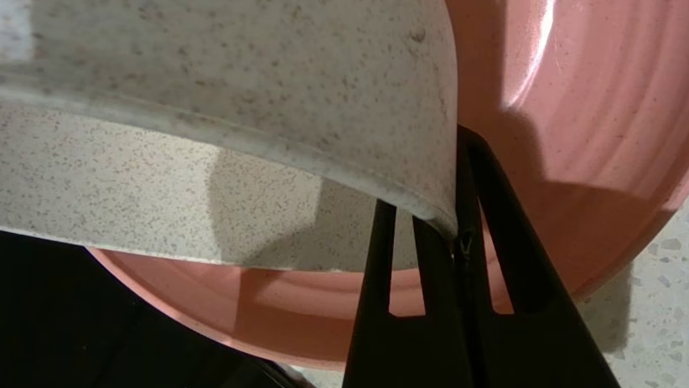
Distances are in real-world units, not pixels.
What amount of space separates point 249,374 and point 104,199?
0.076 meters

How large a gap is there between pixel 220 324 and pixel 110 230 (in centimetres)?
4.5

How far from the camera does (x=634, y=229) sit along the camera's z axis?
0.429 feet

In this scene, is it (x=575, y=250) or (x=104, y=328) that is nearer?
(x=575, y=250)

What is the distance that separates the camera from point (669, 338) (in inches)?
6.49

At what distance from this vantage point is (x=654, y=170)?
129 mm

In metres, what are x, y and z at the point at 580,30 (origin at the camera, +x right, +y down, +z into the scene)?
(0.062, -0.043, 0.137)

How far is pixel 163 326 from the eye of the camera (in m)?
0.202

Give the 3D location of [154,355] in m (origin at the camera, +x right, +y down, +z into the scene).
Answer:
(-0.068, 0.058, 0.207)

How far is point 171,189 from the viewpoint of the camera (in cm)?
17.8

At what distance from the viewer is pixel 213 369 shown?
20.1 cm

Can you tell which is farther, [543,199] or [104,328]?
[104,328]

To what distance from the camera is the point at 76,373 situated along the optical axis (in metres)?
0.222

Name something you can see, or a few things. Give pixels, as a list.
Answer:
- large flat oval plate (613,69)
- small round bowl (212,53)

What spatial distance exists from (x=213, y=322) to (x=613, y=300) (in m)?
0.128

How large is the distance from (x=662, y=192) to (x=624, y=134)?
1.8 centimetres

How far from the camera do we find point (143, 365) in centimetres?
21.0
